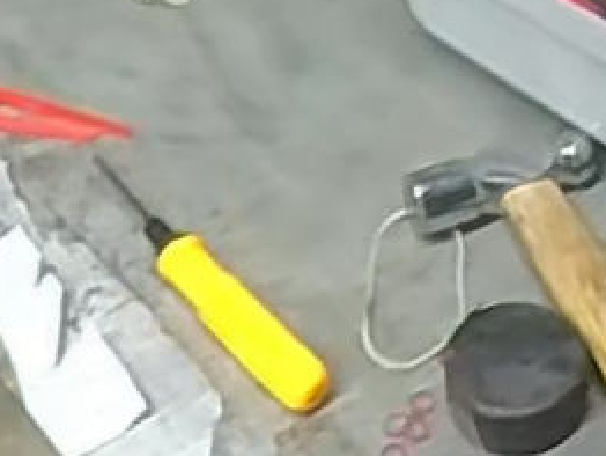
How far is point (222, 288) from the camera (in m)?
0.421
